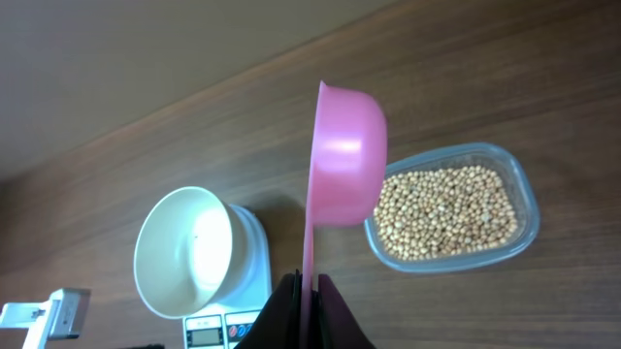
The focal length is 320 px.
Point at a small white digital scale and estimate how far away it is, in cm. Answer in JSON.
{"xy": [216, 328], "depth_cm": 44.4}
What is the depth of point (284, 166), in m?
0.498
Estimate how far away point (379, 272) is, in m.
0.392
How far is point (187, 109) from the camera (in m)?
0.639
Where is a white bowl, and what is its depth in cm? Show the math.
Position in the image: (190, 245)
Opposite edges: (135, 281), (239, 218)
Size in pixels = √((239 - 135)² + (281 - 218)²) = 122 px
Actual size ≈ 16.9 cm
Distance = focal length × actual size / size in pixels = 320 × 16.9 / 122 = 44.3 cm
